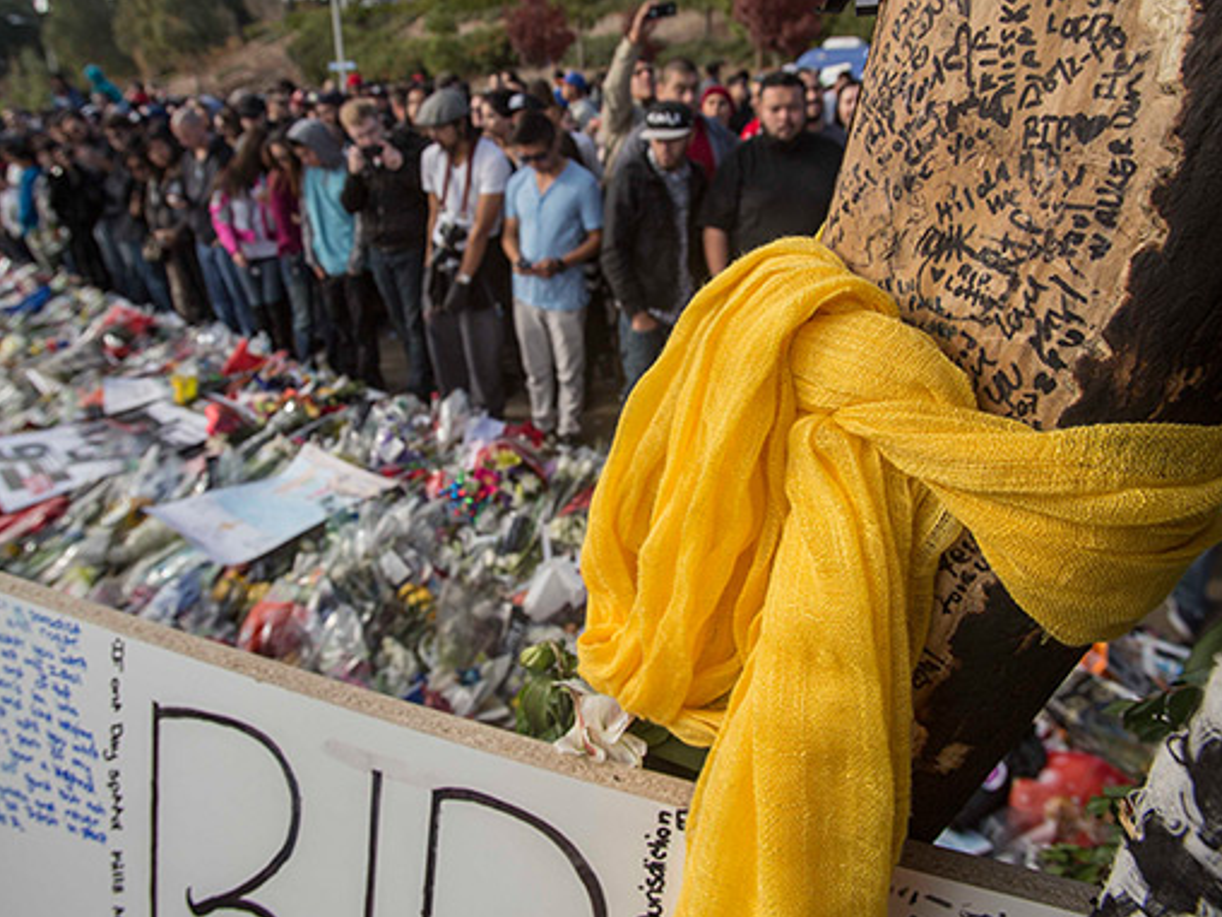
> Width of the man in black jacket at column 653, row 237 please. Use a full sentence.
The man in black jacket at column 653, row 237 measures 0.46 metres across.
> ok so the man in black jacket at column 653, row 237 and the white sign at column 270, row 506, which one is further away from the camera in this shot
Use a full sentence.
Between the man in black jacket at column 653, row 237 and the white sign at column 270, row 506, the one lying at greater depth is the man in black jacket.
